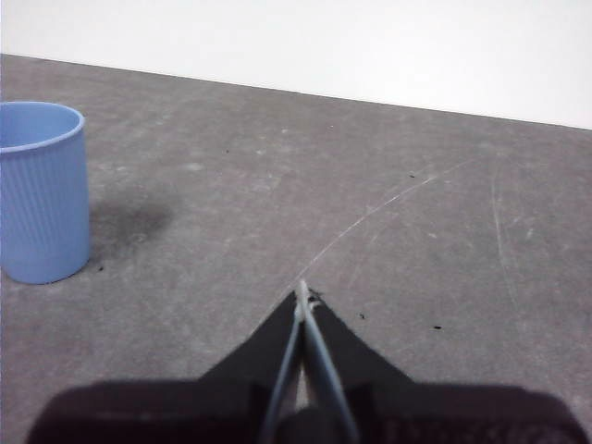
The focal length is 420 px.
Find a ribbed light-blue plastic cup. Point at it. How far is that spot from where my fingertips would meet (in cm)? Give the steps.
Where the fingertips would meet: pixel (302, 301), depth ~ 13.4 cm
Ribbed light-blue plastic cup: pixel (43, 187), depth ~ 25.0 cm
Ahead = object depth - fingertip depth = 25.0 - 13.4 = 11.6 cm
Right of the fingertips ~ -15.4 cm
Down from the fingertips ~ -4.6 cm
Distance = sqrt(ahead**2 + right**2 + down**2) = sqrt(11.6**2 + (-15.4)**2 + (-4.6)**2) = 19.8 cm
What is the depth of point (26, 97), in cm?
58.2
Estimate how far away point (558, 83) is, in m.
0.661
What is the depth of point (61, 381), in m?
0.231
